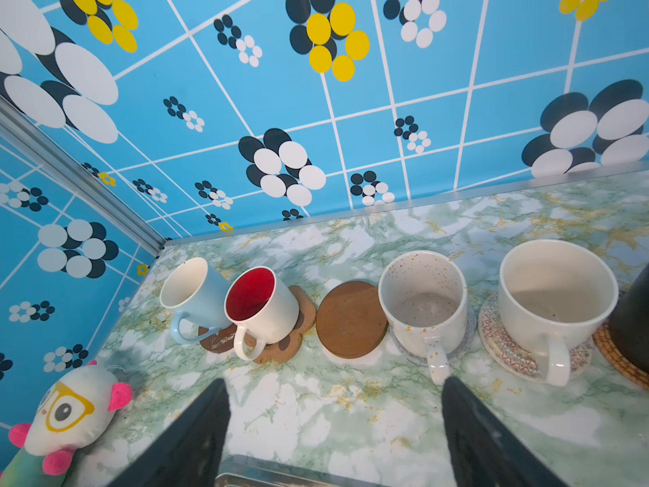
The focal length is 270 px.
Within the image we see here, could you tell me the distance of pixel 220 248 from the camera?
0.651m

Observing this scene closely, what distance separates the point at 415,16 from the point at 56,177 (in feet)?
2.493

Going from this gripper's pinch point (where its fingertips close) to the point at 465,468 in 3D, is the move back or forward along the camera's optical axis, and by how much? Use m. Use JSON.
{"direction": "back", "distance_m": 0.018}

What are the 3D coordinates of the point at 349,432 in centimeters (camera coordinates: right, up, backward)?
(3.0, -20.8, -32.5)

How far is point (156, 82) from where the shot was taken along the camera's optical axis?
45.3 centimetres

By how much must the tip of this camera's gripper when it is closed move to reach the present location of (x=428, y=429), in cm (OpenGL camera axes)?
(11.2, -14.1, -20.3)

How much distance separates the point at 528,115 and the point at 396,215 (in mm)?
239

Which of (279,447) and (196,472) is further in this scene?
(279,447)

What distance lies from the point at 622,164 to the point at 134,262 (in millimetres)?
1050

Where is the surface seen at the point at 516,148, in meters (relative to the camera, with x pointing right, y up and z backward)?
(0.316, 0.145, -0.441)

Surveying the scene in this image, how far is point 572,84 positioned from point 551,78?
31 millimetres

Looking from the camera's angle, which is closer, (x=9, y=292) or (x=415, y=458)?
(x=415, y=458)

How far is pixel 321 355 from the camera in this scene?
397 mm

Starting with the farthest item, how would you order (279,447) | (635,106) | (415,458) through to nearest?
(635,106), (279,447), (415,458)

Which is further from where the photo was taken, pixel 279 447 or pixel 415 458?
pixel 279 447

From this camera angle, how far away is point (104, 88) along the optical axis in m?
0.475

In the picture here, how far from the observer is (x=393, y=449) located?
0.986ft

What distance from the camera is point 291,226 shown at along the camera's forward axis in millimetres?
599

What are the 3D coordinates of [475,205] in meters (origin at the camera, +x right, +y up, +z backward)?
(0.254, 0.060, -0.455)

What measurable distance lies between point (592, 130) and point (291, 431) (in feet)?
1.932

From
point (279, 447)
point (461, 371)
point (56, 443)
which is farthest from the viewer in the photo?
point (56, 443)

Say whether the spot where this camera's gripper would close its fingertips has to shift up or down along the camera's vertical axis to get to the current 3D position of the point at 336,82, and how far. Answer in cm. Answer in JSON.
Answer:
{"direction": "up", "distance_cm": 27.9}

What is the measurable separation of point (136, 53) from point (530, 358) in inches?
26.26

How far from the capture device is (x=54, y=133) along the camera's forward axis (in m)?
0.568

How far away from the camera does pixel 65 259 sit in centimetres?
60.2

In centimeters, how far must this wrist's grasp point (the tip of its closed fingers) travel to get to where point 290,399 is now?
32.0

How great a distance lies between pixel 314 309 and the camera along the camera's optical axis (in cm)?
44.2
